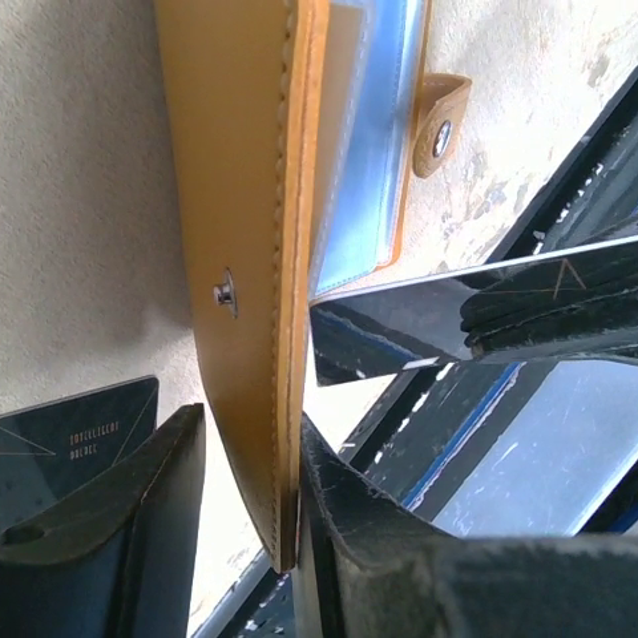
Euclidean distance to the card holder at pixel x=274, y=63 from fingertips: 9.3 cm.
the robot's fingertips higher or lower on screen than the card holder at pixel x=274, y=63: Lower.
